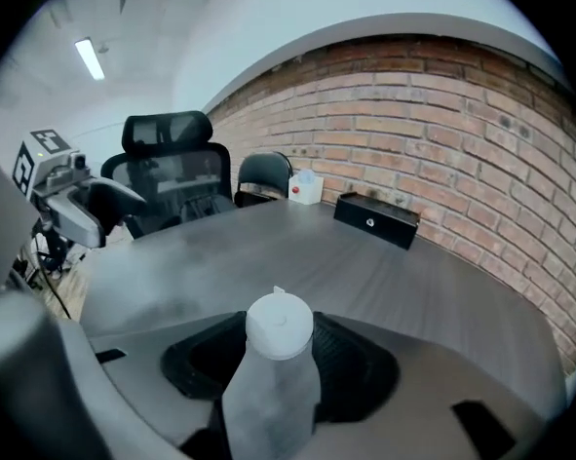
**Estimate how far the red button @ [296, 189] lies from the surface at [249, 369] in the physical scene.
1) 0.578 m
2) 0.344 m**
1) 0.578 m

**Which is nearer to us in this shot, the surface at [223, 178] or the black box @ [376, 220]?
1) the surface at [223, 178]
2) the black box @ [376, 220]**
2) the black box @ [376, 220]

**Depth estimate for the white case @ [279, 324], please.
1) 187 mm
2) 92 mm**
2) 92 mm

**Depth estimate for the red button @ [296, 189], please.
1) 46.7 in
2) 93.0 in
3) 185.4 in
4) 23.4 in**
4) 23.4 in

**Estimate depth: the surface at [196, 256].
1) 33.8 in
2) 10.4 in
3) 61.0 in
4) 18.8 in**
2) 10.4 in

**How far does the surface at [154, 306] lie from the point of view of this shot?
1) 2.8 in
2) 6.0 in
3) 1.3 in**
2) 6.0 in

